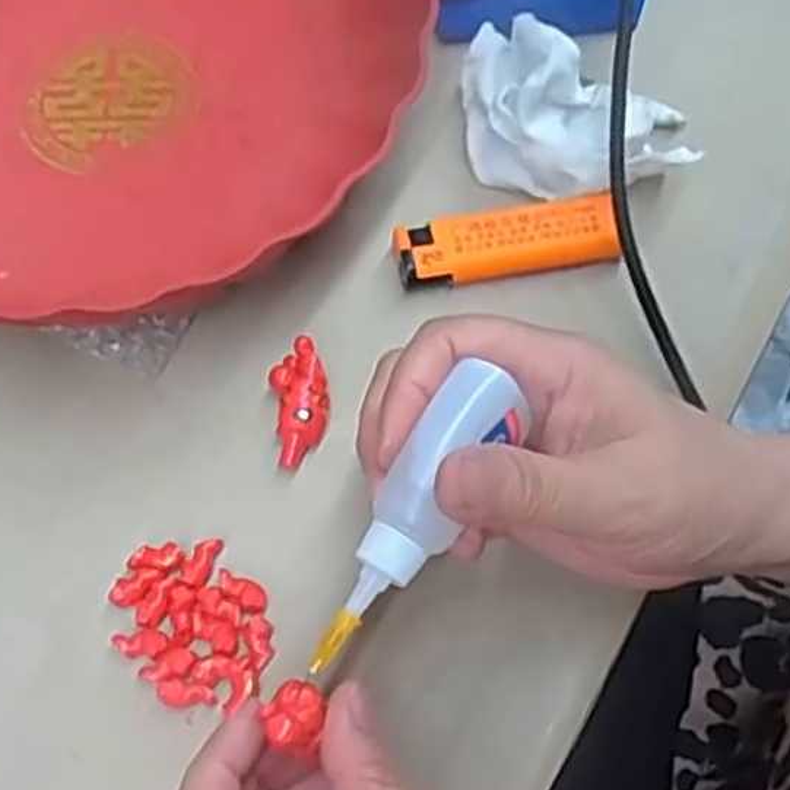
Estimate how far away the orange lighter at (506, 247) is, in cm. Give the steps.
Opposite edges: (396, 260), (616, 226)
Actual size ≈ 8.0 cm
Apparent size = sqrt((616 - 396)^2 + (260 - 226)^2) = 223 px
Focal length ≈ 1010 px
Distance = focal length * actual size / apparent size = 1010 * 8.0 / 223 = 36.2 cm
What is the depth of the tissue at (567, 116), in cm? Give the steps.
Opposite edges: (466, 153), (701, 153)
Actual size ≈ 8.6 cm
Apparent size = 701 - 466 = 235 px
Distance = focal length * actual size / apparent size = 1010 * 8.6 / 235 = 37.0 cm
